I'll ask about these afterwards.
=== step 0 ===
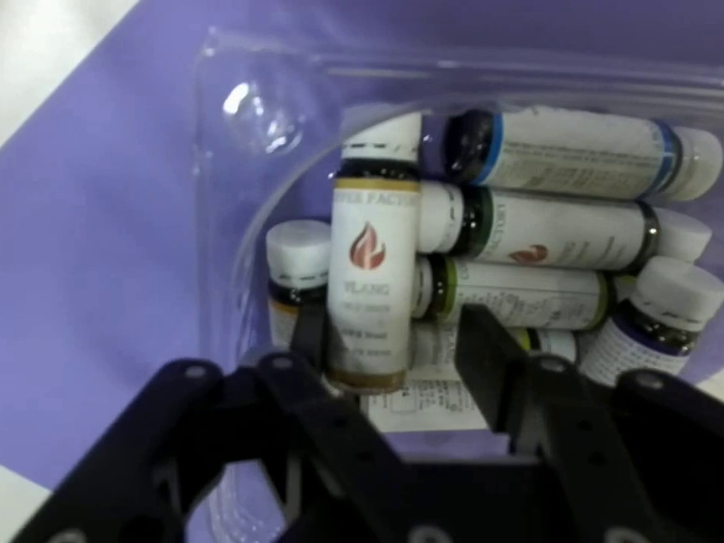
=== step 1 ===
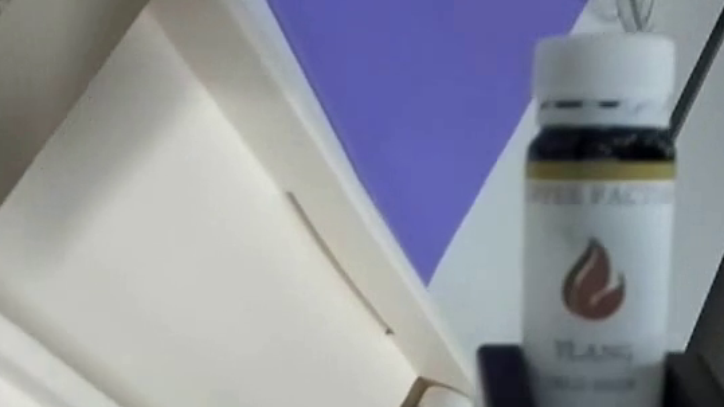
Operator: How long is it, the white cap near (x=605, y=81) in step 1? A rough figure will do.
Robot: 2 cm.
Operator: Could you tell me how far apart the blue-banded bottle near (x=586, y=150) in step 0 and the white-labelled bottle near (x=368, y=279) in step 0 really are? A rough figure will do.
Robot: My estimate is 7 cm.
